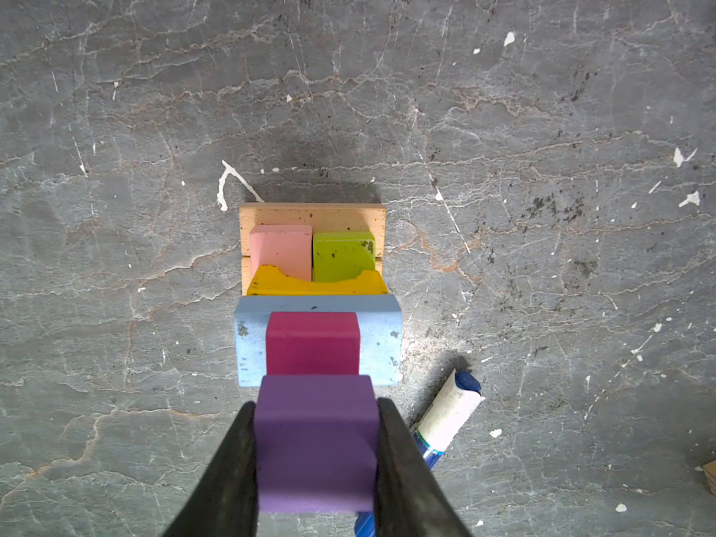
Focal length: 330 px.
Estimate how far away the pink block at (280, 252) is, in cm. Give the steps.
Real span ~ 2.9 cm
Edge pixels: (250, 252), (312, 252)
Span in pixels = 312 - 250 = 62 px
Depth = focal length * real span / span in pixels = 330 * 2.9 / 62 = 15.4 cm
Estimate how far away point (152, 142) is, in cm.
17.6
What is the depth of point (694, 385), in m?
0.21
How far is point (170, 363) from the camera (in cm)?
20.7
